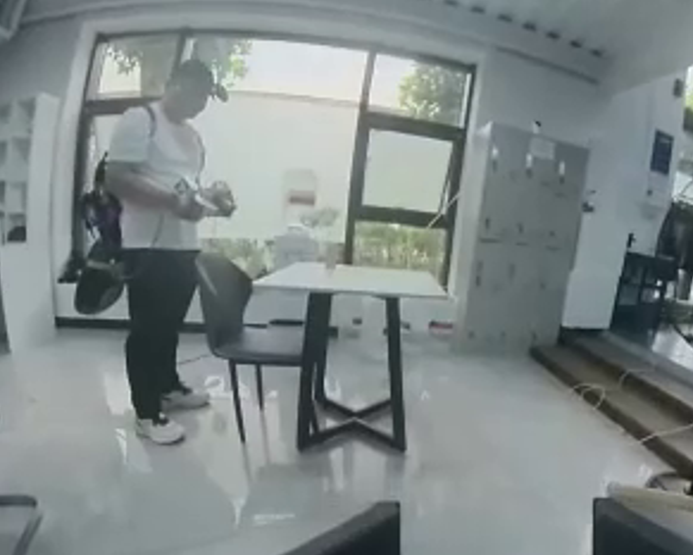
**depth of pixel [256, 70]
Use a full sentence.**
Pixel [256, 70] is at a depth of 346 cm.

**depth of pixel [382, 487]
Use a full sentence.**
Pixel [382, 487] is at a depth of 142 cm.

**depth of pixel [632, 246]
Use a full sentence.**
Pixel [632, 246] is at a depth of 325 cm.

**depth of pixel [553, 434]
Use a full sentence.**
Pixel [553, 434] is at a depth of 167 cm.

